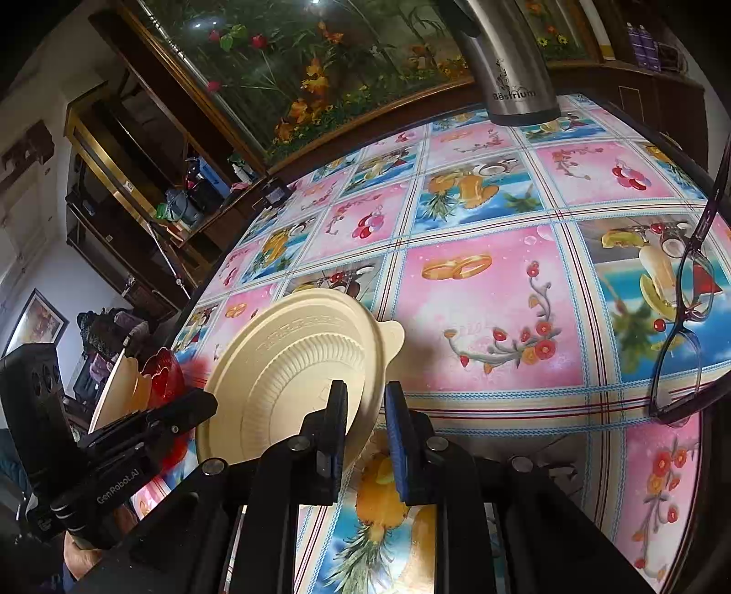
A string stretched from pixel (273, 428) to pixel (527, 365) would measure 16.8 cm.
The camera is separated from pixel (345, 172) by 48.9 cm.
Pixel (273, 428) has a depth from the camera of 18.1 cm.
